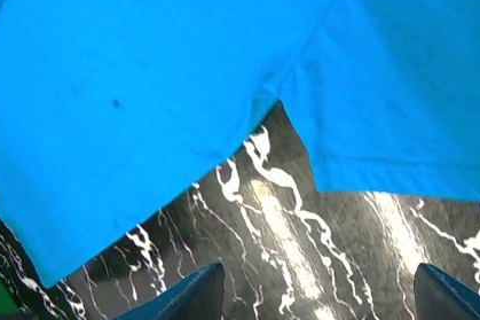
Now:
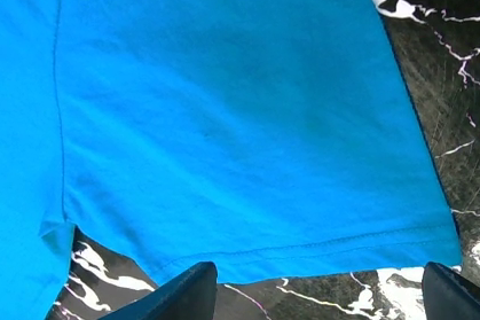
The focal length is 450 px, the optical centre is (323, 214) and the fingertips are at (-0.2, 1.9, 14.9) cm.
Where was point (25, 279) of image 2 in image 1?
[189, 151]
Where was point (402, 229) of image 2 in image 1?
out of view
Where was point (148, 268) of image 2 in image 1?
[314, 160]
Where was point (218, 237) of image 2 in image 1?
[388, 143]
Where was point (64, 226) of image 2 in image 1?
[270, 101]
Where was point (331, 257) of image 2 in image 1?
[477, 181]
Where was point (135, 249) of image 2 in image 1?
[316, 137]
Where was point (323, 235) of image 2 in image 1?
[477, 160]
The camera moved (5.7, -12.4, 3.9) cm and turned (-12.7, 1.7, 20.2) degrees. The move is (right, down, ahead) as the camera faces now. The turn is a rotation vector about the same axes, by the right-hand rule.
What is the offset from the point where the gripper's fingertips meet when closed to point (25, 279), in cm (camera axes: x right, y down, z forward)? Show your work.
Match in image 1: (189, 151)
Lens distortion: small
Corrected for the turn = (189, 151) rotated by (12.7, -1.7, -20.2) degrees = (136, 102)
Disparity in y = 102 - 279 = -177 px
Pixels from centre = 102 - 214 = -112 px
Depth = (focal length × move down - pixels from centre × move ahead) / disparity = (450 × (-12.4) - (-112) × 3.9) / (-177) = (-5580 - (-436.8)) / (-177) = -5143.2 / (-177) = 29.1 cm
Right of the camera ≈ -19.5 cm
Down from the camera ≈ 4.2 cm
From the fingertips = (right, down, depth) - fingertips = (-19.5, 4.2, 29.1) - (-0.2, 1.9, 14.9) = (-19.3, 2.3, 14.2) cm
Between the fingers? no
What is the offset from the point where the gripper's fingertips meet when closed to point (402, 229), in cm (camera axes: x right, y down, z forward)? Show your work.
Match in image 1: out of view, so can't triangulate
Depth ≈ 19.5 cm
Right of the camera = (x - centre x) × depth / focal length = (402 - 323) × 19.5 / 450 = 3.4 cm
Down from the camera = (y - centre y) × depth / focal length = (229 - 214) × 19.5 / 450 = 0.7 cm
From the fingertips = (right, down, depth) - fingertips = (3.4, 0.7, 19.5) - (-0.2, 1.9, 14.9) = (3.6, -1.2, 4.6) cm
Between the fingers? no
